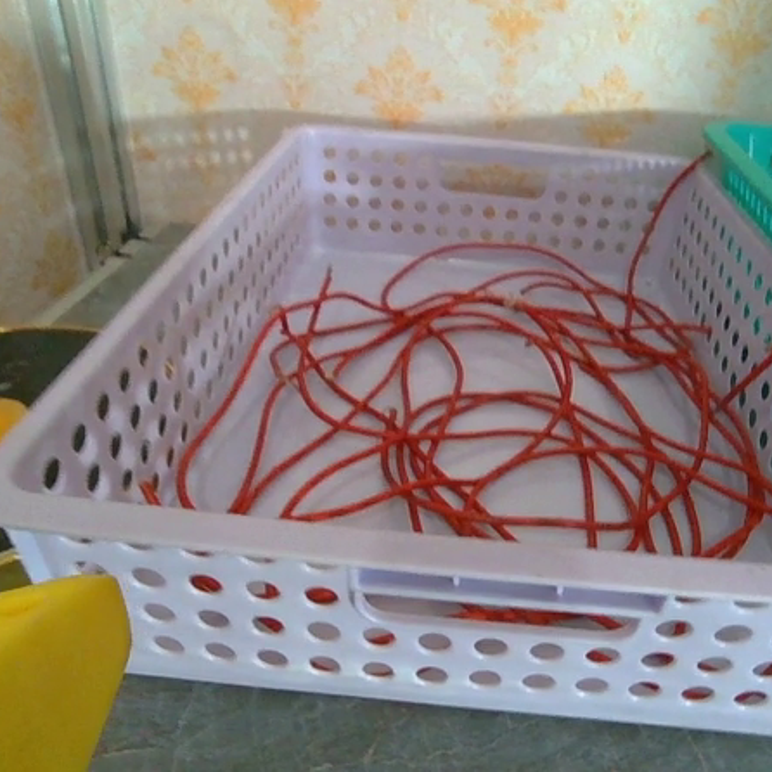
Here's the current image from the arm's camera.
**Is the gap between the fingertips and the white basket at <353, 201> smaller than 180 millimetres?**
no

